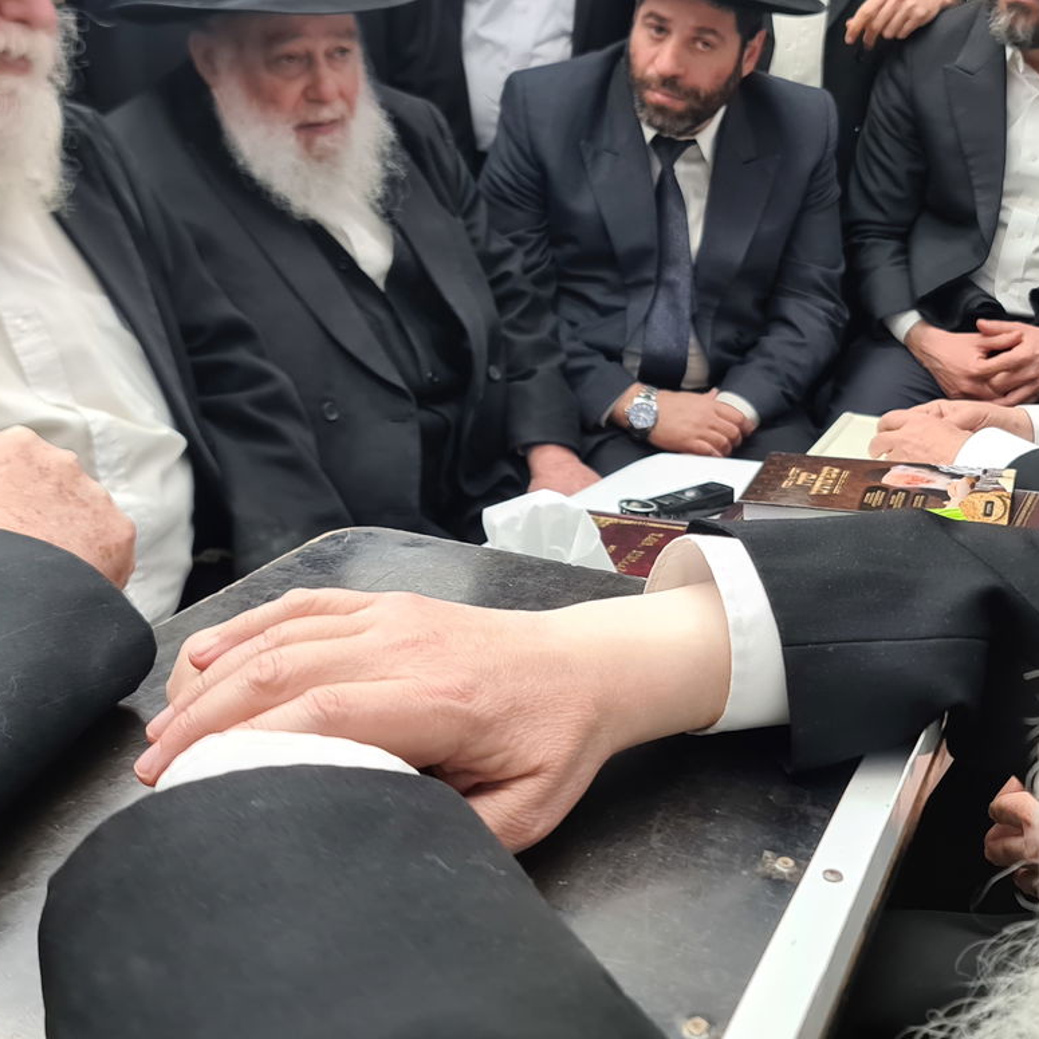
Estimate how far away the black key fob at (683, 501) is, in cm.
134.8
